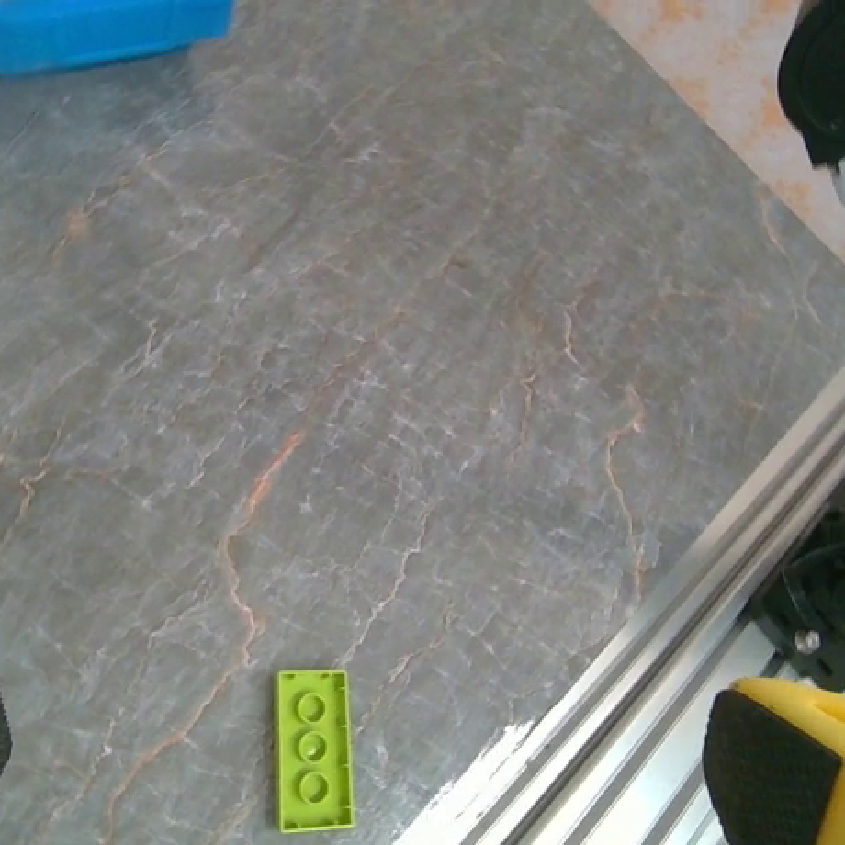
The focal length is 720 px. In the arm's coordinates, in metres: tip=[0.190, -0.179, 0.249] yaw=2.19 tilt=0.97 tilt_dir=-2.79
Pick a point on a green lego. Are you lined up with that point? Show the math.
Green lego: at (313, 735)
Where the gripper would land if lowered vertically: (156, 779)
Gap right in the image: about 0.064 m
Gap up in the image: about 0.018 m
Image right, in the arm's axes = (cos(yaw), sin(yaw)) = (cos(2.19), sin(2.19)) = (-0.580, 0.814)
Image up, in the arm's axes = (-sin(yaw), cos(yaw)) = (-0.814, -0.580)
Move = gap right * image right + gap up * image up = 0.064 * (-0.580, 0.814) + 0.018 * (-0.814, -0.580) = (-0.052, 0.042) m
Goal = tip + move = (0.190, -0.179) + (-0.052, 0.042) = (0.138, -0.137) m
Length of the move = sqrt((-0.052)^2 + 0.042^2) = 0.067 m
Lined up (within 0.02 m)? 0.067 >= 0.02, so no
